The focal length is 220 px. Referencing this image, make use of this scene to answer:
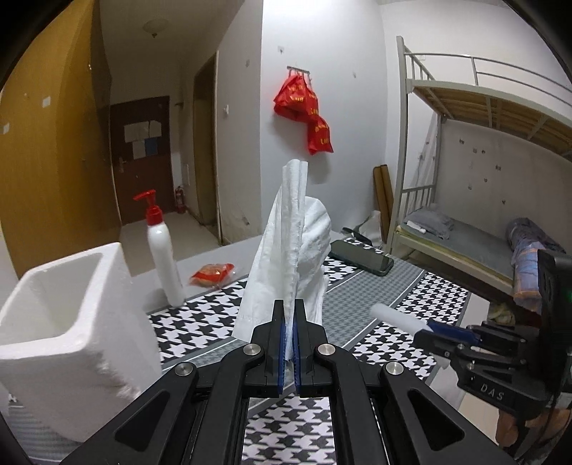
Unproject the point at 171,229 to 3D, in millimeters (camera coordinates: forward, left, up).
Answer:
(2736, 1598, 269)

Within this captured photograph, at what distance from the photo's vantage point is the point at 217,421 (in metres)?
0.042

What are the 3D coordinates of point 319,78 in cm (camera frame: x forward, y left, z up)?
(129.5, -24.2, 130.1)

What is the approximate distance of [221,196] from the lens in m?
2.005

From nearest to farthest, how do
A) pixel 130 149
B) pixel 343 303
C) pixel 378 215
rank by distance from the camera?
pixel 343 303 < pixel 378 215 < pixel 130 149

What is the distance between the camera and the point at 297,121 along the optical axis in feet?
4.287

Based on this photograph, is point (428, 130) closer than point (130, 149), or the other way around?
point (428, 130)

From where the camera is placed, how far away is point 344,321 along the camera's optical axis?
325 mm

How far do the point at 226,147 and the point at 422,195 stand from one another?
5.758ft

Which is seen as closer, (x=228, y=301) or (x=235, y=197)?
(x=228, y=301)

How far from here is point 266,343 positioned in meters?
0.083

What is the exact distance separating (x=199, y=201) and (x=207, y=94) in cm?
141.3

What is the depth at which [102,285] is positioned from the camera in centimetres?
13.2

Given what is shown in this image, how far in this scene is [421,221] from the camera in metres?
1.398

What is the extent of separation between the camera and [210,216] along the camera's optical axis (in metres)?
2.798

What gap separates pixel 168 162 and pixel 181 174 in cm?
32.0

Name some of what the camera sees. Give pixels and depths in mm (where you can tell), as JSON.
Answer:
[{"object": "black phone", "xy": [360, 259], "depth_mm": 475}, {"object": "open foam box", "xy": [71, 314]}, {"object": "bunk bed", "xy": [477, 241], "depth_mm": 1225}, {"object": "white folded tissue", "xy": [286, 258], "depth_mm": 107}, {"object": "white pump bottle", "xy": [162, 250], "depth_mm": 298}, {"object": "red snack packet", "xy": [212, 273], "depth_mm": 403}]

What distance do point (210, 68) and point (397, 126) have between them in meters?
2.079
